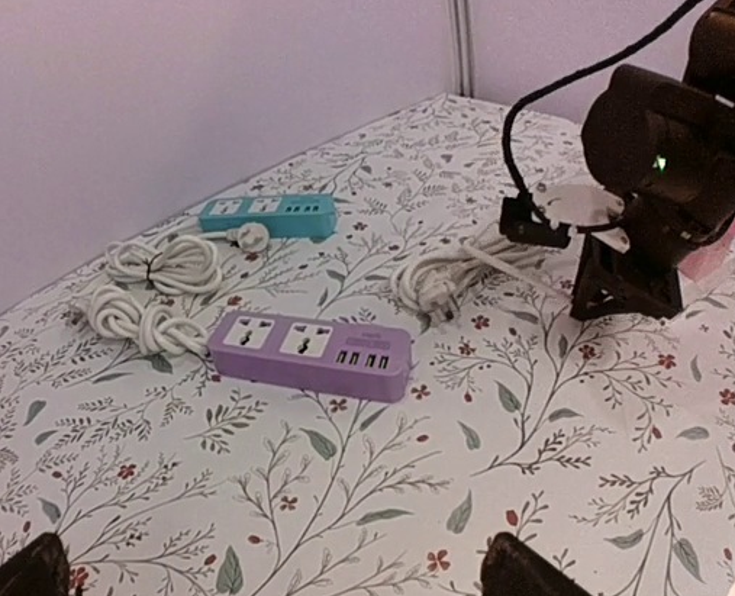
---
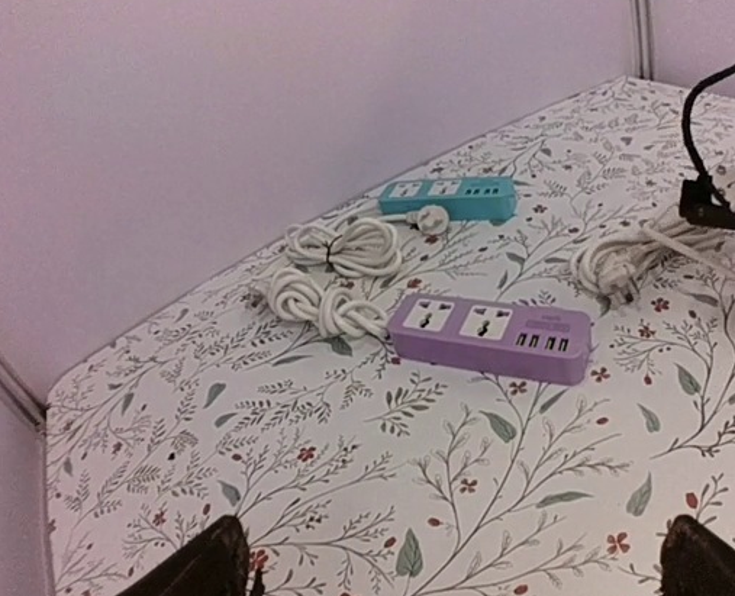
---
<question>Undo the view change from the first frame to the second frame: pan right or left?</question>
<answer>Right</answer>
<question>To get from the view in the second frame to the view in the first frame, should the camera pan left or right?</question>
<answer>Right</answer>
